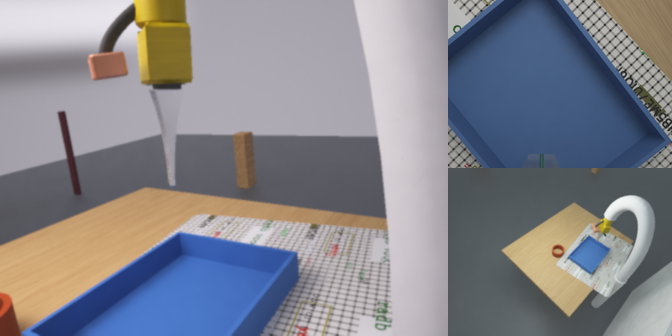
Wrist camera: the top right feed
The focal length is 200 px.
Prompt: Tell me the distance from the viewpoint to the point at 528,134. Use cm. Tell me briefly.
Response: Depth: 29.4 cm.

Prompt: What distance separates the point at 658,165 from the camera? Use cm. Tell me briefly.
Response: The depth is 31.5 cm.

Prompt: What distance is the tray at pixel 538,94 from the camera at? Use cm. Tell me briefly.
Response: That's 29.3 cm.

